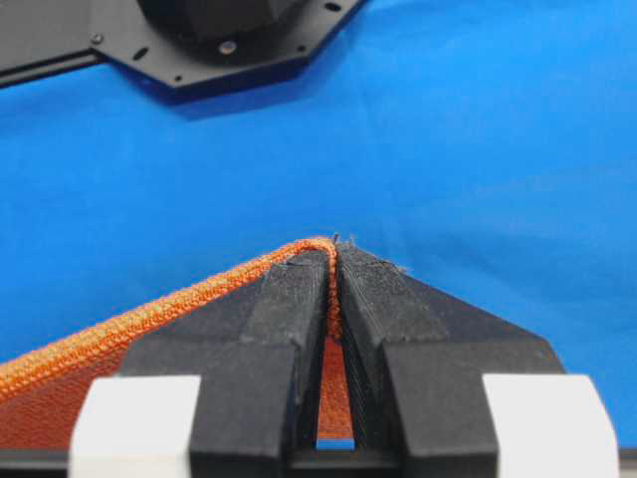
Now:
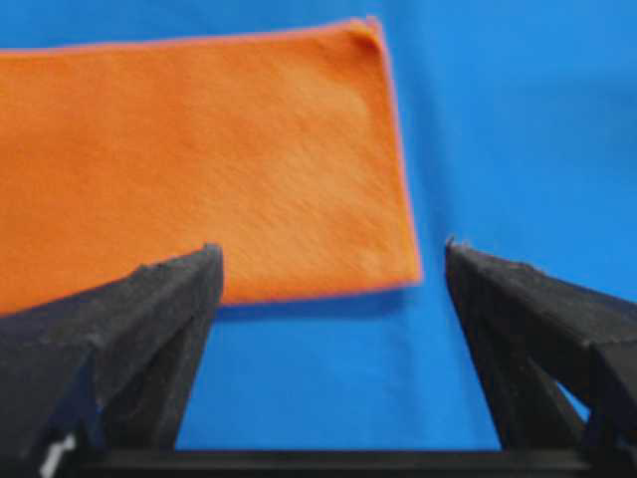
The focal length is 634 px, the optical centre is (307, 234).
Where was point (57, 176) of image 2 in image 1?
out of view
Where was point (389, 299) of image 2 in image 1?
out of view
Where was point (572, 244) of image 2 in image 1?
out of view
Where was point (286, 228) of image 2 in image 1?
out of view
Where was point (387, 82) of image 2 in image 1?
out of view
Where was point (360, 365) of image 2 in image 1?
out of view
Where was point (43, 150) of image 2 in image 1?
out of view
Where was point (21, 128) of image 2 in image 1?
out of view
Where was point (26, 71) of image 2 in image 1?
out of view
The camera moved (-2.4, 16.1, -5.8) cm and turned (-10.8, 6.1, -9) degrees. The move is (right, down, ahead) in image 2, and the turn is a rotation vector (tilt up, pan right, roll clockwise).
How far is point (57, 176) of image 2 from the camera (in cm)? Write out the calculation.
Match in image 1: out of view, so can't triangulate
Estimated depth ≈ 31.2 cm
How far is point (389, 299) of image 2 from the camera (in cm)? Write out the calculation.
Match in image 1: out of view, so can't triangulate
Estimated depth ≈ 29.7 cm
